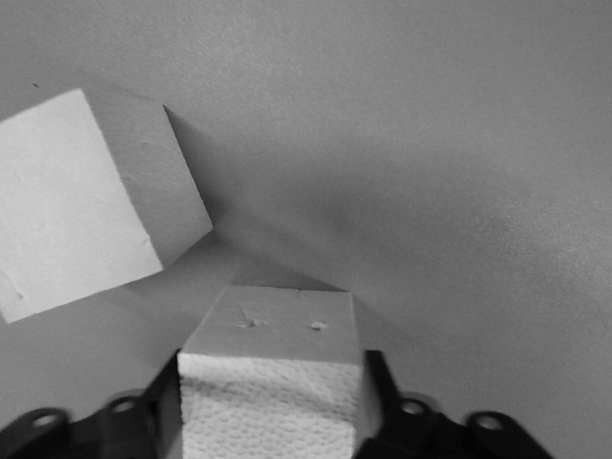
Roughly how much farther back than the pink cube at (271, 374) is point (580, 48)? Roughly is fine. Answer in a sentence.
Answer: In this image, point (580, 48) is behind the pink cube at (271, 374) by roughly 3 cm.
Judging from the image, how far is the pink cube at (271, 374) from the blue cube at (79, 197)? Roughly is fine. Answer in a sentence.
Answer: The real-world distance between the pink cube at (271, 374) and the blue cube at (79, 197) is approximately 8 cm.
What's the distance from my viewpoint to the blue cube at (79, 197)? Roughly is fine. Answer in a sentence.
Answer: The blue cube at (79, 197) is at a depth of 12 cm.
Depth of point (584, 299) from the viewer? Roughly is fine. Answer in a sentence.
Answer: The depth of point (584, 299) is 18 cm.
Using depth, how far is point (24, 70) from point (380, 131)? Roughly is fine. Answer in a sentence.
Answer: Measured in 3D, the distance from point (24, 70) to point (380, 131) is 16 cm.
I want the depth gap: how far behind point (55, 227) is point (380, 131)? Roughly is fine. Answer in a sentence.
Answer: The offset in depth of point (380, 131) relative to point (55, 227) is 5 cm.
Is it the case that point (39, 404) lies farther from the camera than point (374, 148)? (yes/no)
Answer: Yes.
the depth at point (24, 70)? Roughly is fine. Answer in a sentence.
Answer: Relative to the camera, point (24, 70) sits at a depth of 17 cm.
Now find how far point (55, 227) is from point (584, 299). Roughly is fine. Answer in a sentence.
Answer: From point (584, 299) to point (55, 227) it is 22 cm.
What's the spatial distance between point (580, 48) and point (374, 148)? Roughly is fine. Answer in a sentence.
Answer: The vector from point (580, 48) to point (374, 148) has a length of 9 cm.
